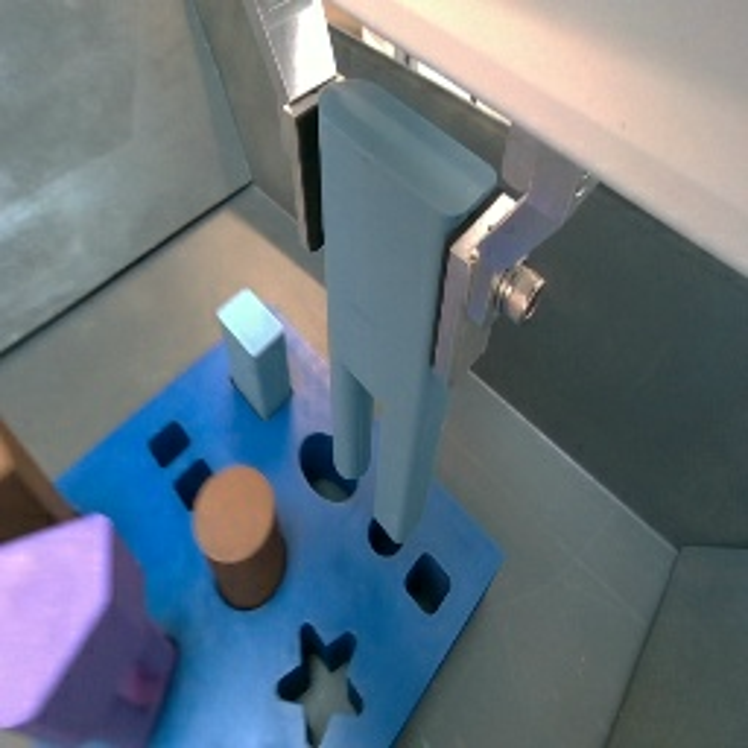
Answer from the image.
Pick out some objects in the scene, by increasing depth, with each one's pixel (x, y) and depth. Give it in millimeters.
1. purple block: [83, 658], 157 mm
2. brown cylinder: [235, 515], 229 mm
3. blue board with holes: [381, 612], 258 mm
4. light blue rectangular block: [255, 340], 284 mm

